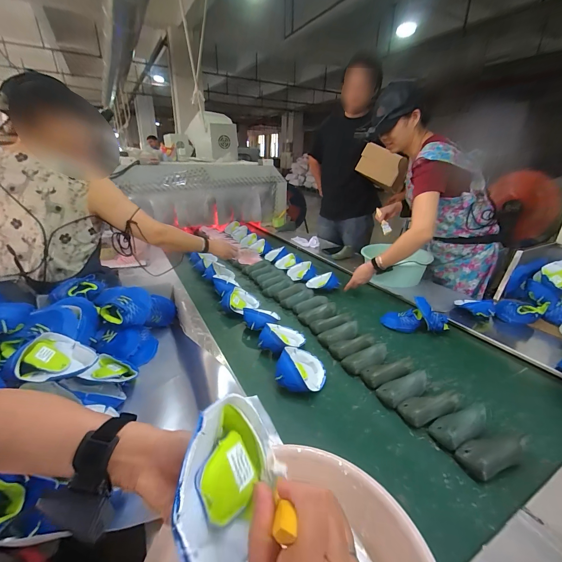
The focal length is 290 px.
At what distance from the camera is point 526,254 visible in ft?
4.285

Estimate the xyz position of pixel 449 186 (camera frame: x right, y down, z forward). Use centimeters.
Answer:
(64.7, -36.3, 111.7)

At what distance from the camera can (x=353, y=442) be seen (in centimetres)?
62.4

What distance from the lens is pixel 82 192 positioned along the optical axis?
0.941 metres

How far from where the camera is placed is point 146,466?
29.4 centimetres

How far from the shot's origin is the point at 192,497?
23.3 cm

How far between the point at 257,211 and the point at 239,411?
2254 mm

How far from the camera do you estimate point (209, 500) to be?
0.238 m

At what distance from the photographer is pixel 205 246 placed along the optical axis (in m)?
1.268

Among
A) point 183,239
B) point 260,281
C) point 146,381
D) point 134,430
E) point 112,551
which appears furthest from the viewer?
point 260,281

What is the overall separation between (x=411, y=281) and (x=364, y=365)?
643 millimetres

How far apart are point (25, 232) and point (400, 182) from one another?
168.2 cm

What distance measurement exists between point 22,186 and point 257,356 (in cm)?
88.1

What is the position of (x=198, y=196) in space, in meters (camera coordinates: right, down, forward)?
(-0.591, -0.605, 2.087)

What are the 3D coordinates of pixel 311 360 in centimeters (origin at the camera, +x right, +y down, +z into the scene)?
(8.7, 22.8, 83.1)

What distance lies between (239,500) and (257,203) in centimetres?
230.6

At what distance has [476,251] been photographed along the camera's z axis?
121.9 centimetres

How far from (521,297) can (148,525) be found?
4.536 ft

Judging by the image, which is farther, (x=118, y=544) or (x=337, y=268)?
(x=337, y=268)

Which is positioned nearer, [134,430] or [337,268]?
[134,430]

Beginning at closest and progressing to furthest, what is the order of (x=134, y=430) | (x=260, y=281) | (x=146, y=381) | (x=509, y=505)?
(x=134, y=430) → (x=509, y=505) → (x=146, y=381) → (x=260, y=281)

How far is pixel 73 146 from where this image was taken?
1.130m

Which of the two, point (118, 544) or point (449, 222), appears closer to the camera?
point (118, 544)
